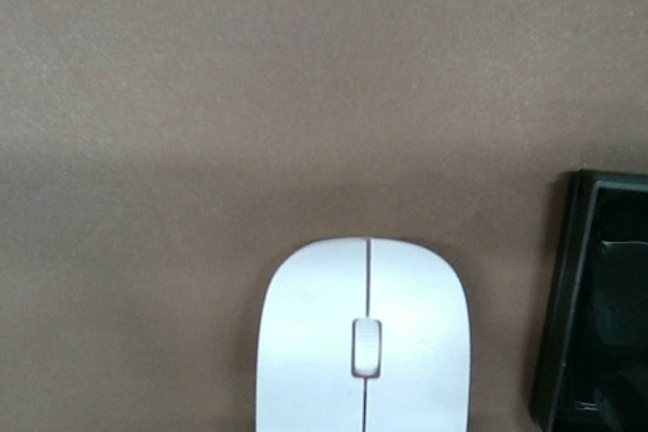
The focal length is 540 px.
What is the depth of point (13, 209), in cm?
14.4
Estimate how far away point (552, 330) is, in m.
0.16
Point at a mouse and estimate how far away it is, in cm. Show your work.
Pixel: (363, 351)
Edge pixels: (257, 409), (467, 414)
Size in the image = √((467 - 257)² + (414 - 409)²) = 210 px
Real size ≈ 5.5 cm
Depth = focal length × real size / size in the image = 540 × 5.5 / 210 = 14.1 cm
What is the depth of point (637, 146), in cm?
15.4
